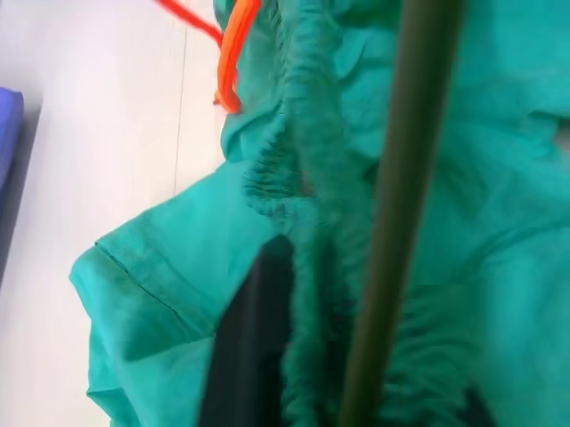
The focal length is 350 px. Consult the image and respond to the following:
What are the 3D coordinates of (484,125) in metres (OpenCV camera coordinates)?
(0.073, -0.033, 0.127)

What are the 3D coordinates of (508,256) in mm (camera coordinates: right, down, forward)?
(73, 14, 113)

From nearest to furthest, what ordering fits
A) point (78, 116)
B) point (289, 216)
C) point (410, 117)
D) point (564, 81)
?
point (410, 117) < point (289, 216) < point (564, 81) < point (78, 116)

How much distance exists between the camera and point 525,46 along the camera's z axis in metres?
0.12

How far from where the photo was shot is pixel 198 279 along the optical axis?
0.429ft

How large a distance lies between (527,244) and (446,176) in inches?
1.35

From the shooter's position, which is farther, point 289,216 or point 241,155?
point 241,155

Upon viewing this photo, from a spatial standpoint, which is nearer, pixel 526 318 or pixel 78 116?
pixel 526 318

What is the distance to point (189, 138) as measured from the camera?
0.24 meters

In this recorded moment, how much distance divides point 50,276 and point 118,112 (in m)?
0.15

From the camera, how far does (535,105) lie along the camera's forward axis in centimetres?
12.1

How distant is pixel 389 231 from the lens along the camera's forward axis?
2.79 inches

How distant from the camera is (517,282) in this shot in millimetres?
108

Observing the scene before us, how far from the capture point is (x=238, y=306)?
6.8cm

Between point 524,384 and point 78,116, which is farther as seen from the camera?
point 78,116

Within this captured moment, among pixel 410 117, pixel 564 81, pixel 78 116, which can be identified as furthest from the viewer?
pixel 78 116

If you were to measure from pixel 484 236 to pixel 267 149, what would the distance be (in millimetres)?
79

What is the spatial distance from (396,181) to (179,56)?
0.817 feet

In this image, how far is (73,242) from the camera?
0.928ft

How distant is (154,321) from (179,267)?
22 millimetres

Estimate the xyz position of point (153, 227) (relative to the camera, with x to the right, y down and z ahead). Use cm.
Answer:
(-5.5, 0.5, 14.7)

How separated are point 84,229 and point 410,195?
281mm

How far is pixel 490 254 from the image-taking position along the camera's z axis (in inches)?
4.57
